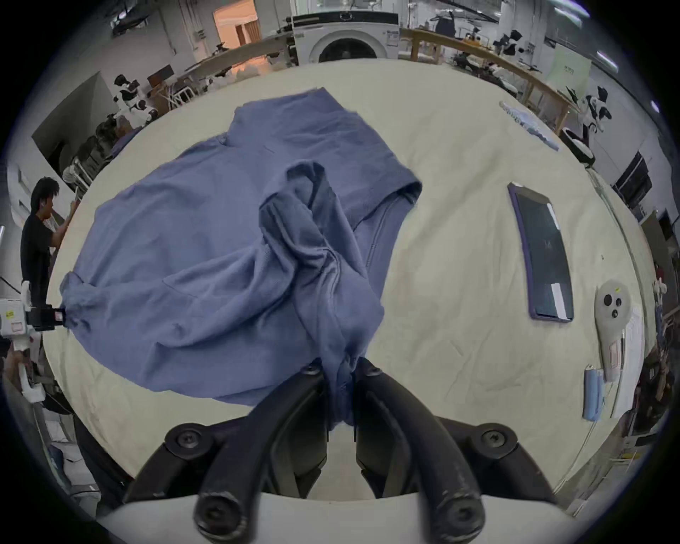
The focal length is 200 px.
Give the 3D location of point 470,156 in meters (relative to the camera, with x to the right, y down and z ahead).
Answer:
(0.169, -0.151, 0.198)

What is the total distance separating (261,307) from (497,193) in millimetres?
263

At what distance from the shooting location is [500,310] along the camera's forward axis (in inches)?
5.13

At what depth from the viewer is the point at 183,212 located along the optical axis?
0.554 ft

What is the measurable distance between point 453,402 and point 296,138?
0.282 meters

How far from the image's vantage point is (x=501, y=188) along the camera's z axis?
0.176 m

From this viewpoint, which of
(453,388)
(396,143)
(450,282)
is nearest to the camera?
(453,388)

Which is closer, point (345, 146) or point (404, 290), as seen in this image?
point (404, 290)

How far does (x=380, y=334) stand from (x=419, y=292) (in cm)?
4.3

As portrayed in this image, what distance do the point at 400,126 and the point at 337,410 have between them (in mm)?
315

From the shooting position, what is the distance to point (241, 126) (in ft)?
0.664

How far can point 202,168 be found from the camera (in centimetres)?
18.7

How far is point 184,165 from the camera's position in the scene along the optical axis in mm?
195

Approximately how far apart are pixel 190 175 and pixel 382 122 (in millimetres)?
265

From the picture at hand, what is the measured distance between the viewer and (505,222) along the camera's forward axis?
159 mm

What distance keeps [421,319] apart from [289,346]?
93 millimetres

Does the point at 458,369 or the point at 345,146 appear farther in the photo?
the point at 345,146

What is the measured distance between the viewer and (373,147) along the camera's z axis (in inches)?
6.86

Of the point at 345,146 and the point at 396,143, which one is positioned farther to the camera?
the point at 396,143

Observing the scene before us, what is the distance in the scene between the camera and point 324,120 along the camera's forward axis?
0.629ft

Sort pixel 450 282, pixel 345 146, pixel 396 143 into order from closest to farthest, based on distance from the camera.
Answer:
pixel 450 282 < pixel 345 146 < pixel 396 143

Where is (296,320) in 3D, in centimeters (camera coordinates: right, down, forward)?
(-2.7, 2.9, 11.8)

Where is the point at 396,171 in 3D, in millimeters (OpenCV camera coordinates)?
(51, -92, 165)
